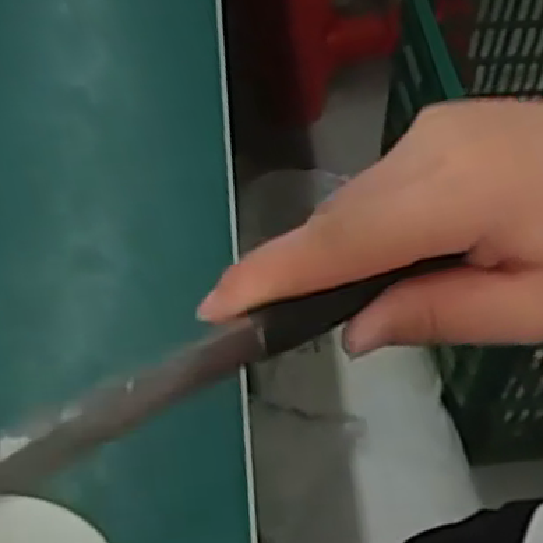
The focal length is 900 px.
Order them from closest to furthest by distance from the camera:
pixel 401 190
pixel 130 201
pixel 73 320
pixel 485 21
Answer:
1. pixel 401 190
2. pixel 73 320
3. pixel 130 201
4. pixel 485 21

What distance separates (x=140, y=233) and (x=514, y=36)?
888 millimetres

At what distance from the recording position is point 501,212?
25.7cm

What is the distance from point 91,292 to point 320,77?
1.073 metres

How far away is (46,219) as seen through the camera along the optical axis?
36.4 cm

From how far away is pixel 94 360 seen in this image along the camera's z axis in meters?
0.330

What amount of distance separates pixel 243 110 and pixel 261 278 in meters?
1.133

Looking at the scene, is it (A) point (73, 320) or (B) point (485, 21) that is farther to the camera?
(B) point (485, 21)

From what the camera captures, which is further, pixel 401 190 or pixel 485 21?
pixel 485 21

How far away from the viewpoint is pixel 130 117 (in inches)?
15.74

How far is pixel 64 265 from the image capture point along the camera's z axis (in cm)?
34.9

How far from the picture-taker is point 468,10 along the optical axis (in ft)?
3.518

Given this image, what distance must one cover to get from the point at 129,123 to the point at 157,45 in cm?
6.5

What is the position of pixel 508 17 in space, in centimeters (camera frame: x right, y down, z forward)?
(30.0, -32.0, 110.1)

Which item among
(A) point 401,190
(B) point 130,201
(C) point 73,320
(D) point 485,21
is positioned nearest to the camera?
(A) point 401,190

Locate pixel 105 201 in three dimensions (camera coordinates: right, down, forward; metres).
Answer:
(-0.068, -0.029, 0.368)

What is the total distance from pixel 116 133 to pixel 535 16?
862 millimetres

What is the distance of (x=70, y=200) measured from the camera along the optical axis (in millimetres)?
370

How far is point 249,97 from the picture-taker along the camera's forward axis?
1.349 m

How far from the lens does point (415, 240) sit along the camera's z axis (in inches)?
10.08

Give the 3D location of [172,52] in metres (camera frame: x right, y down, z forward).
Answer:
(-0.050, -0.110, 0.440)

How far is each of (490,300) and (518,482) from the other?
16.05 inches

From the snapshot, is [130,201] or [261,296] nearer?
[261,296]
